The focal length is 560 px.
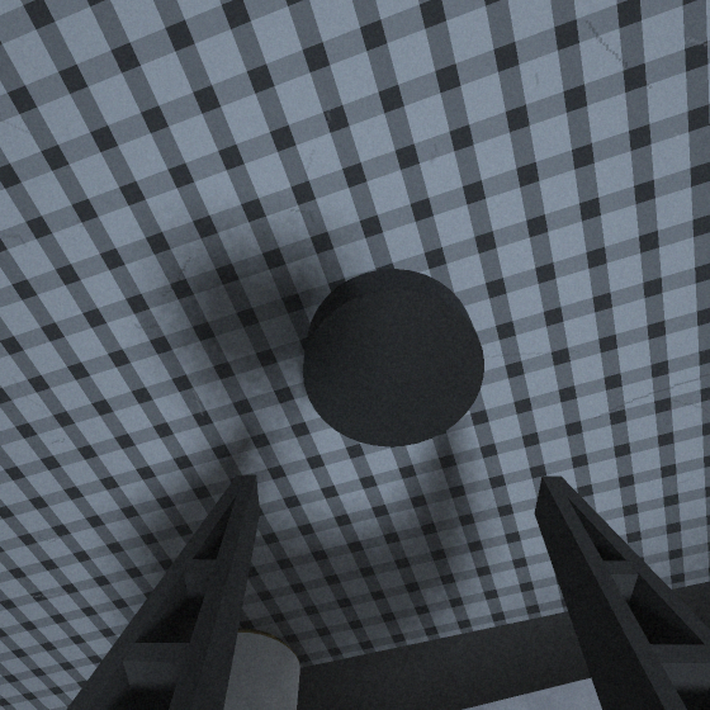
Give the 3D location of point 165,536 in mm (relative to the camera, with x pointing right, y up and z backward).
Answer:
(-80, -76, -234)

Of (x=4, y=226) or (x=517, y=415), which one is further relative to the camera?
(x=517, y=415)

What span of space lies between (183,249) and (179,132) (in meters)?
0.034

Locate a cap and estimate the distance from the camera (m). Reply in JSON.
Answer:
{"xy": [392, 359], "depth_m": 0.173}

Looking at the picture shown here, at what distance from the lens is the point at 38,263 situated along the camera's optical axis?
17.7 centimetres

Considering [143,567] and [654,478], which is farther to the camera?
[143,567]

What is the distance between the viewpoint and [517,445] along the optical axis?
0.212m

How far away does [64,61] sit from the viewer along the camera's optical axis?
150mm

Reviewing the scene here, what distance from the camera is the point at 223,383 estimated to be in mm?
199

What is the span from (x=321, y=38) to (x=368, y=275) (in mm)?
66

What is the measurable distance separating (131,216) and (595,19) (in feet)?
0.461

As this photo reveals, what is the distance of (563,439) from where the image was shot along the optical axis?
211 mm

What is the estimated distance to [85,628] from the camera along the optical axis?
262mm

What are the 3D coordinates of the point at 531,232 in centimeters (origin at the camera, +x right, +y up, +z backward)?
(5.5, 3.8, -17.3)

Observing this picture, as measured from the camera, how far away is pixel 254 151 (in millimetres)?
161

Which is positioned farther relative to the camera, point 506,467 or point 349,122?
point 506,467

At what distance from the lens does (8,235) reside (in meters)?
0.173

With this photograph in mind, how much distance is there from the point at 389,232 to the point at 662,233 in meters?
0.085
